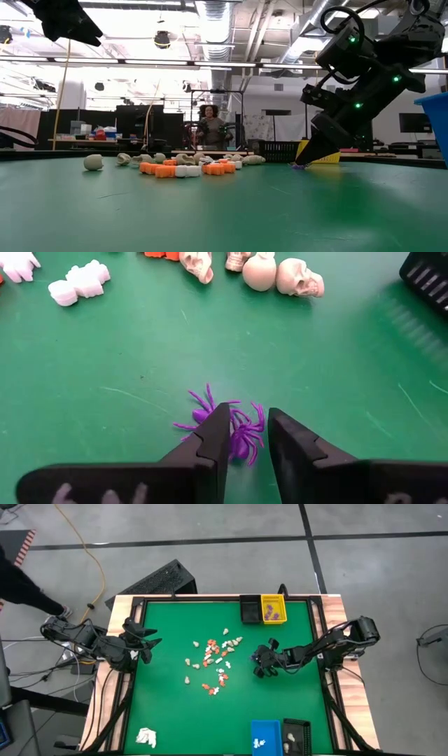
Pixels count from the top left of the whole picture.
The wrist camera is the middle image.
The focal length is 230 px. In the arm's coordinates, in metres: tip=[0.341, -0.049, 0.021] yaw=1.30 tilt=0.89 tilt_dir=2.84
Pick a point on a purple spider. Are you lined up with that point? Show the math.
Purple spider: pixel (244, 435)
Going straight down, the gripper lands at: (247, 420)
Gap right in the image ≈ -0.002 m
Gap up in the image ≈ -0.008 m
Image right, in the arm's axes = (cos(yaw), sin(yaw)) = (cos(1.30), sin(1.30)) = (0.267, 0.964)
Image up, in the arm's axes = (-sin(yaw), cos(yaw)) = (-0.964, 0.267)
Move = gap right * image right + gap up * image up = -0.002 * (0.267, 0.964) + (-0.008) * (-0.964, 0.267) = (0.007, -0.004) m
New position = tip + move = (0.341, -0.049) + (0.007, -0.004) = (0.348, -0.053) m
Distance to move = sqrt(0.007^2 + (-0.004)^2) = 0.008 m
Lined up (within 0.02 m)? 0.008 < 0.02, so yes
